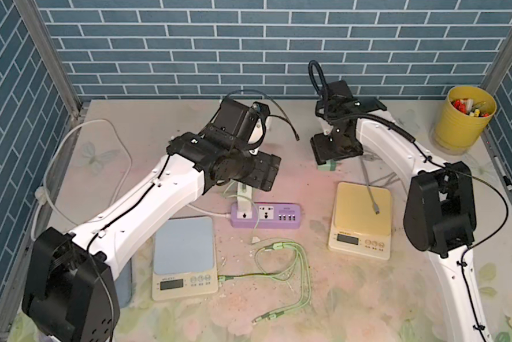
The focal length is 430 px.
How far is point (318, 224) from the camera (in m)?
0.992
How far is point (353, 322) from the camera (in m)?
0.854
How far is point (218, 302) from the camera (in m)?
0.877
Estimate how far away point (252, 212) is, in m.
0.974
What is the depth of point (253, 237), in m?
0.970
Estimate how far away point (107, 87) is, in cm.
122.9
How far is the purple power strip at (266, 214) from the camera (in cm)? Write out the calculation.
Edges: (230, 214), (302, 214)
Physical size ≈ 16.5 cm
Size in the image = 302 − 230 = 72 px
Depth = focal length × physical size ÷ size in the image = 430 × 16.5 ÷ 72 = 98.5 cm
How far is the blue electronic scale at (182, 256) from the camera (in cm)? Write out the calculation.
Edges: (152, 256), (212, 256)
Physical size ≈ 13.0 cm
Size in the image = 212 − 152 = 60 px
Depth = focal length × physical size ÷ size in the image = 430 × 13.0 ÷ 60 = 93.2 cm
